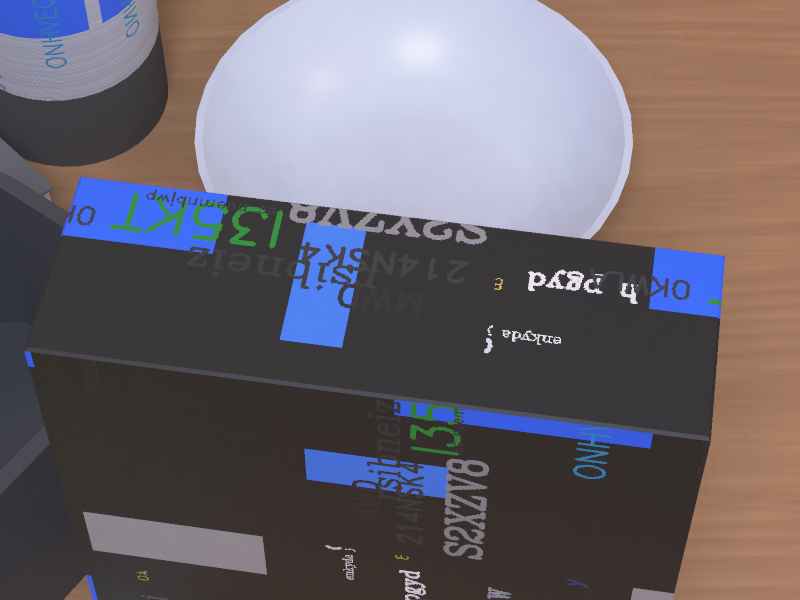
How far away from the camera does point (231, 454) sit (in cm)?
52.3

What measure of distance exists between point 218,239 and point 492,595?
132 mm

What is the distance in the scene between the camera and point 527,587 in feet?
1.83

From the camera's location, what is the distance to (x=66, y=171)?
797 millimetres

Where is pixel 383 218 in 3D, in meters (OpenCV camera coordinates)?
(-0.004, -0.021, 0.521)

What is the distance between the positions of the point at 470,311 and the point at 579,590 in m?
0.10

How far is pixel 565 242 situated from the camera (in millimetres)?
516

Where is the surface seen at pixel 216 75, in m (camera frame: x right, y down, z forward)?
(-0.071, -0.087, 0.775)

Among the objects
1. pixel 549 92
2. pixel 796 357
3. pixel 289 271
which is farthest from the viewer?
pixel 549 92

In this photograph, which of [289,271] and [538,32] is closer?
[289,271]

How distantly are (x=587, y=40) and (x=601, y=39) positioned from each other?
5.4 cm

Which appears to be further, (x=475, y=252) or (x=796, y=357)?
(x=796, y=357)

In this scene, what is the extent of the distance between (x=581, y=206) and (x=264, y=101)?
13.4 cm

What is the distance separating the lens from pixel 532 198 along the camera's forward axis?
0.78m

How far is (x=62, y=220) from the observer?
672 mm

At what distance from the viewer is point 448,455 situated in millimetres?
507

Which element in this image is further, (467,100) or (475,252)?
(467,100)

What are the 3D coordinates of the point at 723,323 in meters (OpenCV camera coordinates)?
(0.122, 0.009, 0.754)

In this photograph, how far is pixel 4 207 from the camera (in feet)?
2.26

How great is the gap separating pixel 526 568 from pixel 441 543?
0.082 ft

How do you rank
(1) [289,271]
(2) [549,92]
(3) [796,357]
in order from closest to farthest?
(1) [289,271]
(3) [796,357]
(2) [549,92]

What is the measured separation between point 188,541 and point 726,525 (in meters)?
0.22

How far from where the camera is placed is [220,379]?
494 mm
